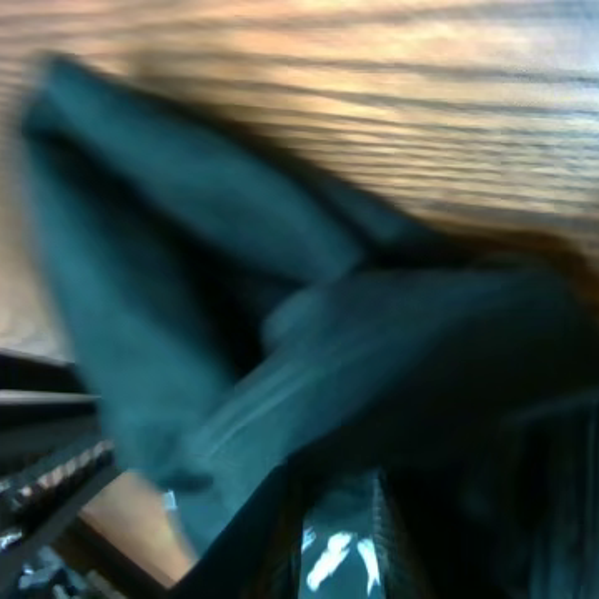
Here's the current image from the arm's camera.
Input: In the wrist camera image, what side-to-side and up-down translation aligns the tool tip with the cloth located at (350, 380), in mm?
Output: Right 3 millimetres, up 14 millimetres
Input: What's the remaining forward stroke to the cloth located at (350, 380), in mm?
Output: 16 millimetres
